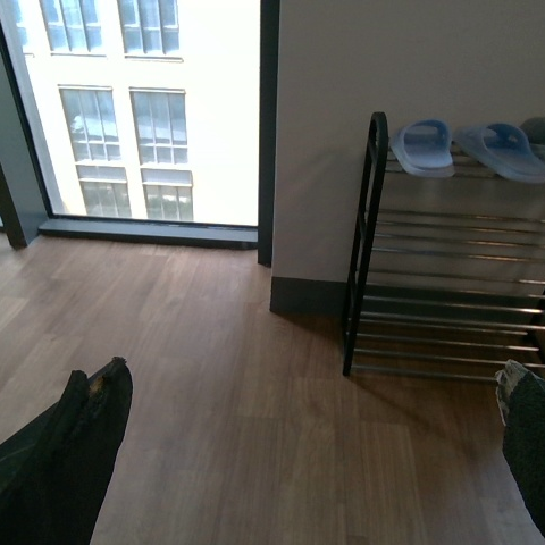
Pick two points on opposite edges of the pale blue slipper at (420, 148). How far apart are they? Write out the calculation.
Actual size ≈ 9.1 cm
Edge pixels: (392, 148), (449, 148)
Apparent size = 449 - 392 = 57 px
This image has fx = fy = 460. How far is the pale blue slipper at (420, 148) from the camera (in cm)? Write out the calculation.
Distance from the camera = focal length × actual size / apparent size = 460 × 9.1 / 57 = 73.4 cm
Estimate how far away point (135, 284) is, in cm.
129.1
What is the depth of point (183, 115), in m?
1.37
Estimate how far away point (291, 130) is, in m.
0.90
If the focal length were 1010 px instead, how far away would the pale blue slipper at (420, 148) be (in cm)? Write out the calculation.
Distance from the camera = focal length × actual size / apparent size = 1010 × 9.1 / 57 = 161.2 cm
